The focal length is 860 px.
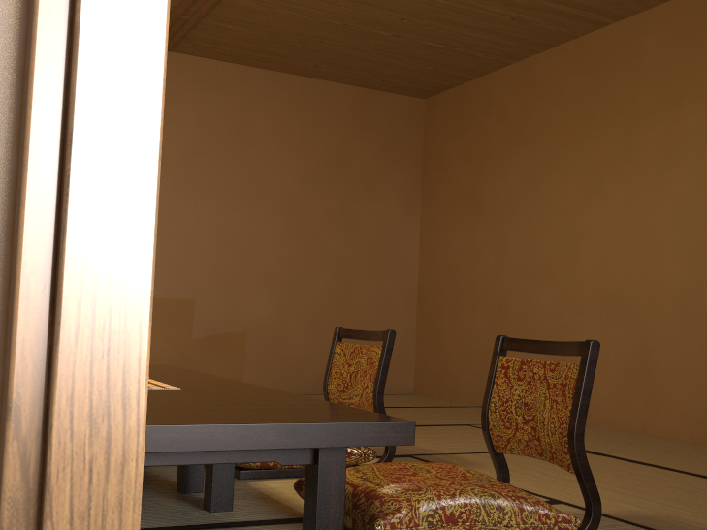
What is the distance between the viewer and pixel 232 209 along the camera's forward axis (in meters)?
6.49

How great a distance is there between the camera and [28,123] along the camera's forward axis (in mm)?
228

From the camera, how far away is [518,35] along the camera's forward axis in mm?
5649

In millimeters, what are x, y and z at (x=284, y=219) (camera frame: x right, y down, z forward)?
(-535, -353, 6684)

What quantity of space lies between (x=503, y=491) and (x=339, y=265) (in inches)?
187

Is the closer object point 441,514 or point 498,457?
point 441,514

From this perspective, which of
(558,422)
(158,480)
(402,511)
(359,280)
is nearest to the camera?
(402,511)

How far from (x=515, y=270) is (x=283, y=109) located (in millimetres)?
2203

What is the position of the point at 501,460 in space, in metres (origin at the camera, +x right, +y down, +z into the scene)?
(0.46, 0.61, 2.67)

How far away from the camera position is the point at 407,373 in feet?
23.4

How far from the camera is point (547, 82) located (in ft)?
19.3

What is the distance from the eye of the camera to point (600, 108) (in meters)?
5.40

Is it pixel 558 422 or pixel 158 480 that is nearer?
pixel 558 422

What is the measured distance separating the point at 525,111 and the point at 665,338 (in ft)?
6.70

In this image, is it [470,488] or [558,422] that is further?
[558,422]

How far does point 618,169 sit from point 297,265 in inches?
102

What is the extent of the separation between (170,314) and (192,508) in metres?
3.84

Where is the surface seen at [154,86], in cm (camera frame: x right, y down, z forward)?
(-6, -5, 24)

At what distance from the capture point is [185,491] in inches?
107

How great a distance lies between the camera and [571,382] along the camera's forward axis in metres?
2.32

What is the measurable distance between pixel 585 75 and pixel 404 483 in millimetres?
4048

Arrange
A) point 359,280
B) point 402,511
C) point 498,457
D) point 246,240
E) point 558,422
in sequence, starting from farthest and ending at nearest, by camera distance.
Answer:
point 359,280 → point 246,240 → point 498,457 → point 558,422 → point 402,511

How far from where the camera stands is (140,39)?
237 millimetres
